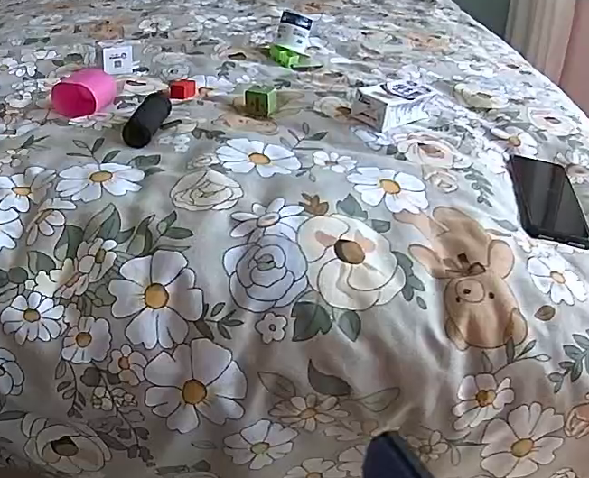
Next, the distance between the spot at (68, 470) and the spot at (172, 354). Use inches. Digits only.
7.2
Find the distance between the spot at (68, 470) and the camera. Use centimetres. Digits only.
45.4
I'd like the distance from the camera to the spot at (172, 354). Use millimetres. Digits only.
401
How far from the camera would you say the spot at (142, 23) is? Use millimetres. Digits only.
997
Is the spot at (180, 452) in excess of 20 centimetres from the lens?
Yes
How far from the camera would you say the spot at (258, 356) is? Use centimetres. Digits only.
39.3
